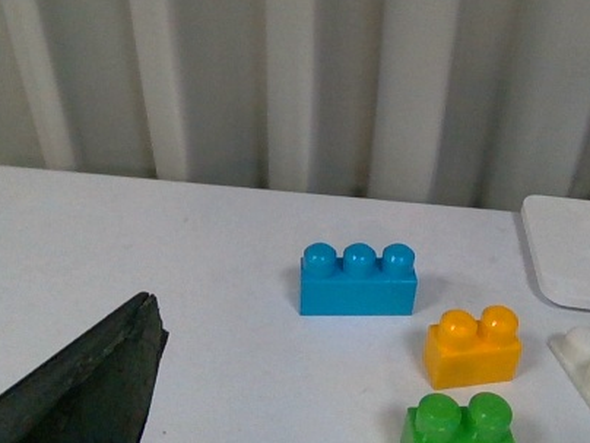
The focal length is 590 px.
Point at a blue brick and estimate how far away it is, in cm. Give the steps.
Location: (358, 284)
Endpoints: (301, 279), (416, 279)
Apparent size = 416 - 301 = 115 px
Actual size ≈ 9.5 cm
Distance from the camera = focal length · actual size / apparent size = 590 · 9.5 / 115 = 48.7 cm
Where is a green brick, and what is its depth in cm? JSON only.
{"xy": [451, 442], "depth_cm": 35.8}
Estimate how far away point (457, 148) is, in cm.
70.4
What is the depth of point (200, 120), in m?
0.681
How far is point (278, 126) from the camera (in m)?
0.681
